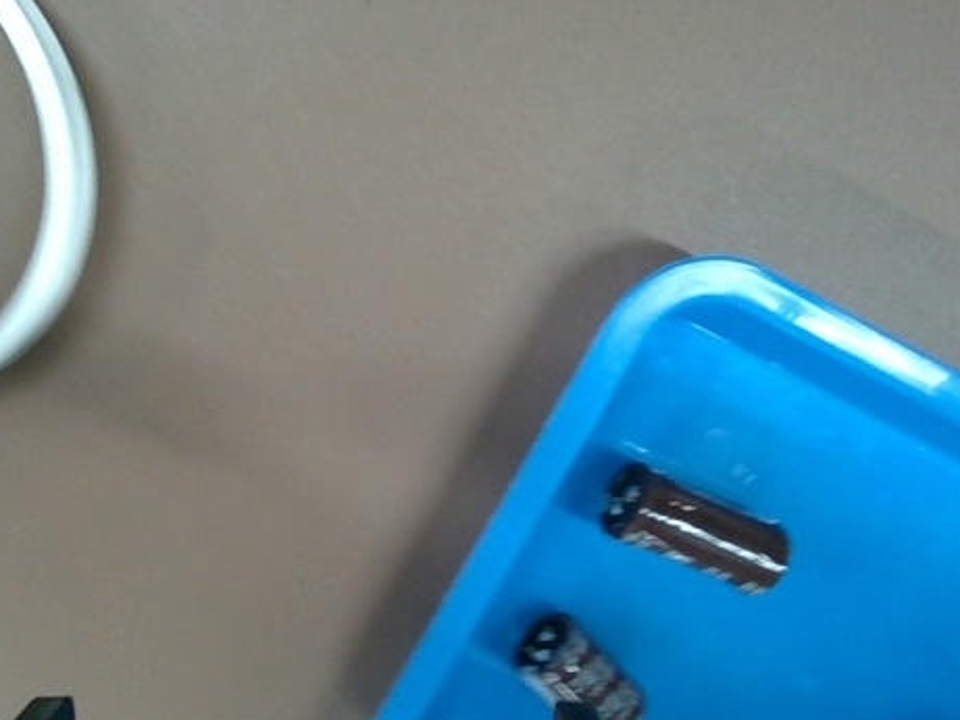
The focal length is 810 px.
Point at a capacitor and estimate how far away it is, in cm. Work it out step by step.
Pixel: (657, 515)
Edges: (610, 493), (783, 570)
Apparent size = sqrt((783 - 610)^2 + (570 - 493)^2) = 189 px
Physical size: about 6.6 cm
Depth = focal length * physical size / apparent size = 810 * 6.6 / 189 = 28.3 cm
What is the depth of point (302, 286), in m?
0.282
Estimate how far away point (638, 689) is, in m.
0.313
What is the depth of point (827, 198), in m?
0.277
